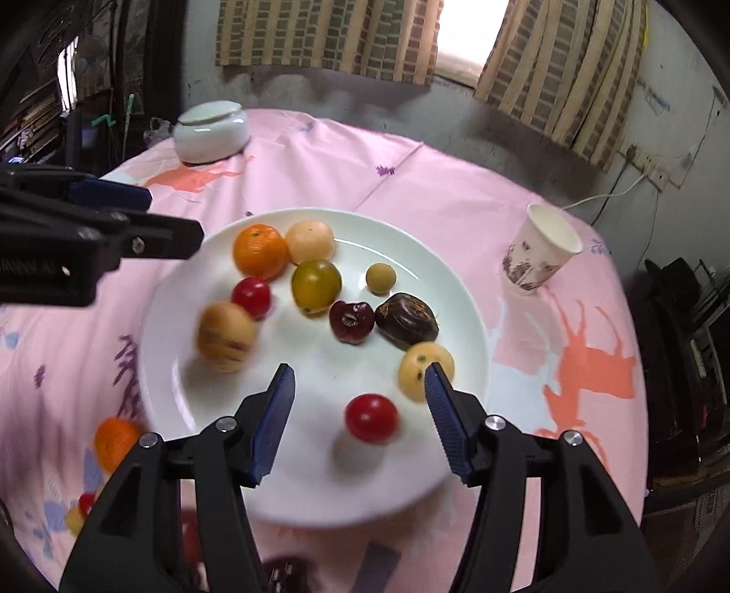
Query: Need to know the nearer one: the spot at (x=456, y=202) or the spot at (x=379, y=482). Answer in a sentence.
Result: It looks like the spot at (x=379, y=482) is nearer.
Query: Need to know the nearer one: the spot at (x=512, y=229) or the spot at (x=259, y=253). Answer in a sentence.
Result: It looks like the spot at (x=259, y=253) is nearer.
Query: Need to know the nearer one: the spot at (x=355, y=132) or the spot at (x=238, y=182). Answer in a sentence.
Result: It looks like the spot at (x=238, y=182) is nearer.
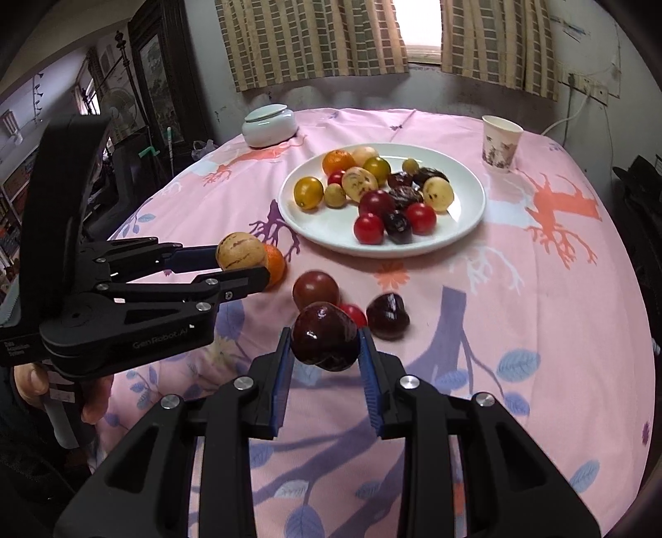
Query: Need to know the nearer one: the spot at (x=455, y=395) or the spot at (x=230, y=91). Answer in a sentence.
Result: It looks like the spot at (x=455, y=395) is nearer.
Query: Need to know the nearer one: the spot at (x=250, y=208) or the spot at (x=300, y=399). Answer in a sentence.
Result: It looks like the spot at (x=300, y=399) is nearer.
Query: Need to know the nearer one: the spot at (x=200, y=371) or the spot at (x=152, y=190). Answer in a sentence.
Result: It looks like the spot at (x=200, y=371) is nearer.
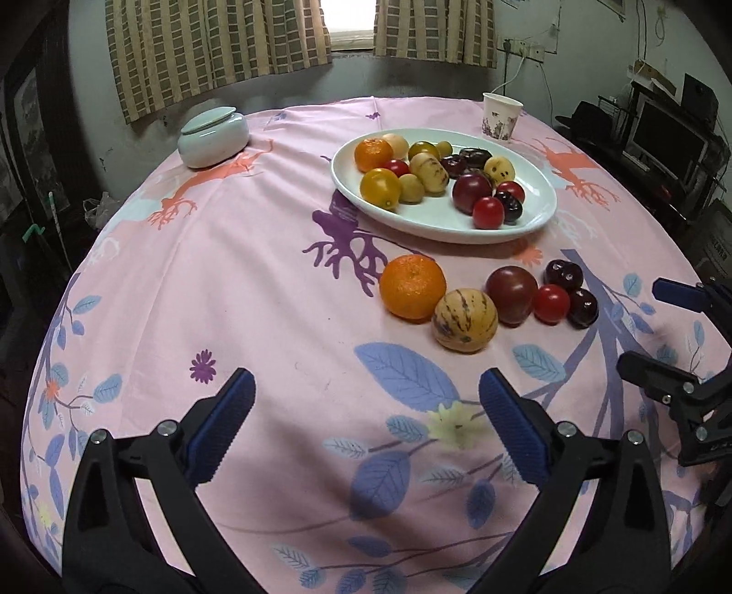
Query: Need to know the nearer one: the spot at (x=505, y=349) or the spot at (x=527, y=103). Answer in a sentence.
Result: It looks like the spot at (x=505, y=349) is nearer.
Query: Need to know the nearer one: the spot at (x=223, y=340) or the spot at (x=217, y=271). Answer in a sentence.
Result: It looks like the spot at (x=223, y=340) is nearer.
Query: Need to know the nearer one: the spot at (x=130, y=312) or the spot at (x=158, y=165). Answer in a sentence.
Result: It looks like the spot at (x=130, y=312) is nearer.
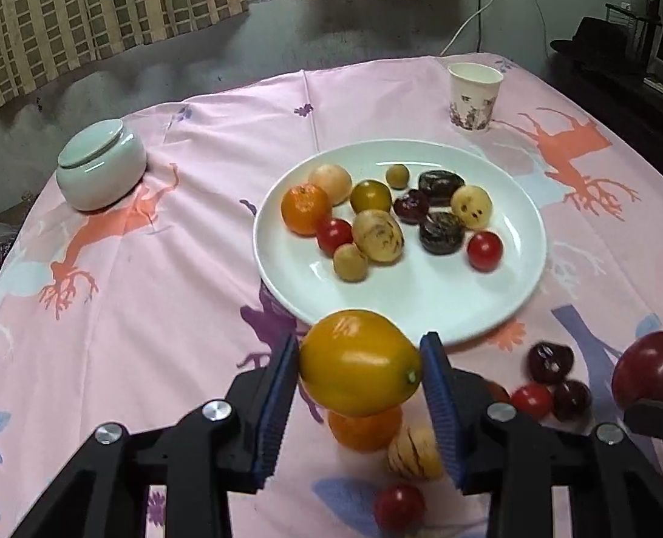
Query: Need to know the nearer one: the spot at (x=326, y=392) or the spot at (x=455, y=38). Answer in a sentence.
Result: It looks like the spot at (x=326, y=392) is nearer.
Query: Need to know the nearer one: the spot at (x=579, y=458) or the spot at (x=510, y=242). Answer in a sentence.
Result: It looks like the spot at (x=579, y=458) is nearer.
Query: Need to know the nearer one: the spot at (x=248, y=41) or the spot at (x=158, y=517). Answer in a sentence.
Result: It looks like the spot at (x=158, y=517) is nearer.
